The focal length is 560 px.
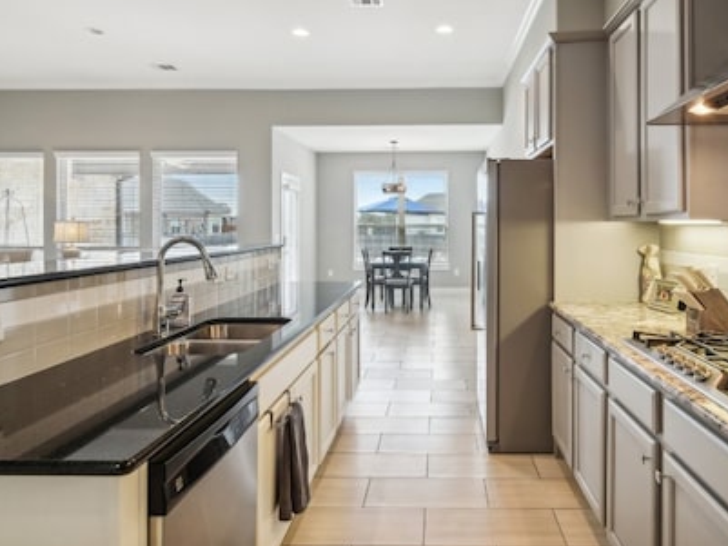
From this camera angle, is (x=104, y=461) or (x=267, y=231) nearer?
(x=104, y=461)

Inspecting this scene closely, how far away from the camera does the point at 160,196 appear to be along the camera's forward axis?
7.19 meters

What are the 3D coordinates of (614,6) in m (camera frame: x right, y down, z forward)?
(1.49, -1.59, 3.04)

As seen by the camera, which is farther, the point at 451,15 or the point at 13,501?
the point at 451,15

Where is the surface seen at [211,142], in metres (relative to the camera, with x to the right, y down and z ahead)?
(-1.82, -1.61, 6.93)

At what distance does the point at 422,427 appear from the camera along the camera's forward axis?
12.1 ft

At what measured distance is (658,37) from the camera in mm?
2176

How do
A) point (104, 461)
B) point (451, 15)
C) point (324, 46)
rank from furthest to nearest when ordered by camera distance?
1. point (324, 46)
2. point (451, 15)
3. point (104, 461)

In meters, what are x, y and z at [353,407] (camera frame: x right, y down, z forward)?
(-0.06, 0.95, 4.13)

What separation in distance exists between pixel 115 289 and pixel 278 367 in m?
0.65

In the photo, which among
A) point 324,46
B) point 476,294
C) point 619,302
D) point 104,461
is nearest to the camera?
point 104,461

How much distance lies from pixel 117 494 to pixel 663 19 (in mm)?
2446

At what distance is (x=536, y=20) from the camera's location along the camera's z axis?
13.4 ft

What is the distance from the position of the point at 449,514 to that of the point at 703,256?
1.71 metres

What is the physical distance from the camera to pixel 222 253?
3.18 meters

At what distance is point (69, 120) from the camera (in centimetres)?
717

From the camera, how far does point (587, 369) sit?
2.40 m

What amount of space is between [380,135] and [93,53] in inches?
138

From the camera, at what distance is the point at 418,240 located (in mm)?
10206

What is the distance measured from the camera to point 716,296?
2084mm

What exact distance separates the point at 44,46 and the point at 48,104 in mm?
1675

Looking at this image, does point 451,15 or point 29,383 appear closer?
point 29,383

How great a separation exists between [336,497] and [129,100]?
593 centimetres
